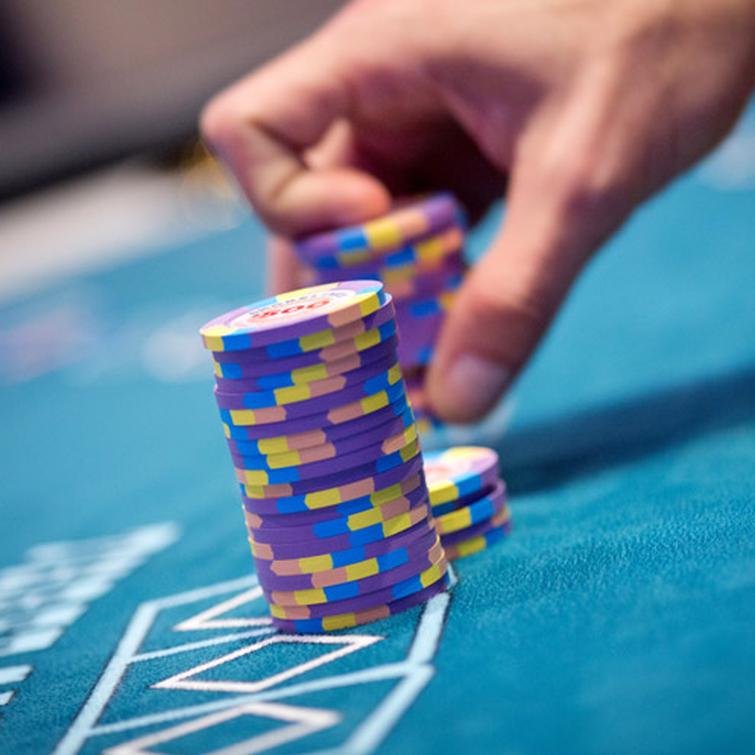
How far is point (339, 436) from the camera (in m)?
0.51
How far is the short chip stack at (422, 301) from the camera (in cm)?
62.3
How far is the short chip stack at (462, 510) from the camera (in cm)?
54.7
